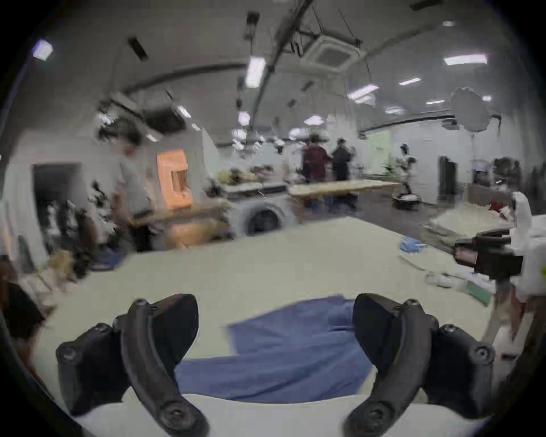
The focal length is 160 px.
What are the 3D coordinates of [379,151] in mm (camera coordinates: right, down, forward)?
(3283, -2094, 4022)

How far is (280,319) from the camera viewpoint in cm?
40.0

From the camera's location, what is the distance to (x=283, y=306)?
0.47m

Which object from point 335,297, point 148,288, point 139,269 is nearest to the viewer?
point 335,297

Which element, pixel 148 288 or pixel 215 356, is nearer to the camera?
pixel 215 356

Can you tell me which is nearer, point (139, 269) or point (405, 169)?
point (139, 269)

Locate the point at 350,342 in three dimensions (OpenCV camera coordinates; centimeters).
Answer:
(18.7, 29.9, 28.8)

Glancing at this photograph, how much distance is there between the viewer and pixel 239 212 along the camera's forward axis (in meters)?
1.42

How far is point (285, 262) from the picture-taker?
2.488ft

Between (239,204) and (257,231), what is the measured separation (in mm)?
309

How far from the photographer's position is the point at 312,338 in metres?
0.32

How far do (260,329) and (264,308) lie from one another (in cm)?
10.1

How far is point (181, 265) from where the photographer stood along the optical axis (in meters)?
0.82

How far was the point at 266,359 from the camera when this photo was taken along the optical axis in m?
0.28

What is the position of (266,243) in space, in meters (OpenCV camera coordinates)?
(-0.045, 0.158, 1.031)

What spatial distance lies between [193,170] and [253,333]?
6364 millimetres

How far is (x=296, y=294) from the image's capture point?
517mm

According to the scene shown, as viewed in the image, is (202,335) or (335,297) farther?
(335,297)

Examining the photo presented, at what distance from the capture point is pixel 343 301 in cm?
42.8

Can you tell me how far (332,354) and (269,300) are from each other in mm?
284

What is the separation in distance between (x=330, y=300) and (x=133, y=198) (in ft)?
6.14

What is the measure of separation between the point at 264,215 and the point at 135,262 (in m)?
1.16

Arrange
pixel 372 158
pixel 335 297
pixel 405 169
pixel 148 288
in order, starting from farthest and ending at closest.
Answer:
1. pixel 372 158
2. pixel 405 169
3. pixel 148 288
4. pixel 335 297
